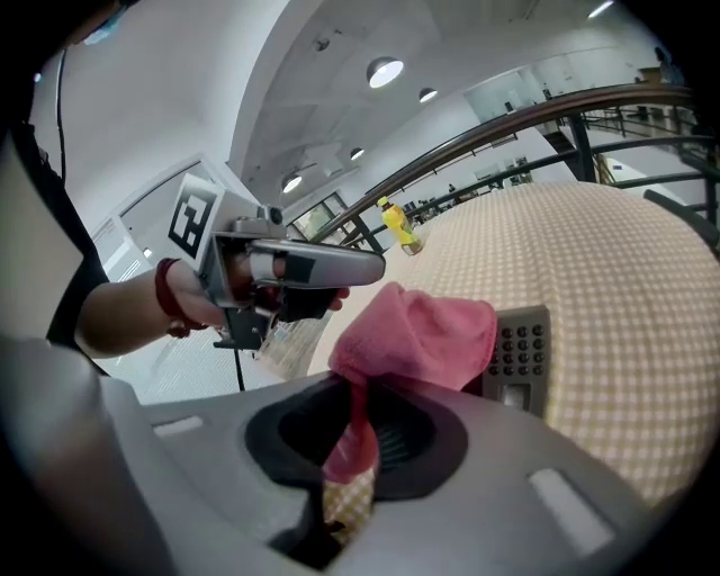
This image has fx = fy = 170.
Give the depth of the point at [269, 321] relative to the camera. Spell it out. Answer: One hundred forty-two millimetres.
Work out how far the point at [303, 174] is from the camera's viewpoint. Spell it out. Answer: Three thousand seven hundred thirty-two millimetres.
whats closer to the camera the point at [441, 290] or the point at [318, 272] Answer: The point at [318, 272].
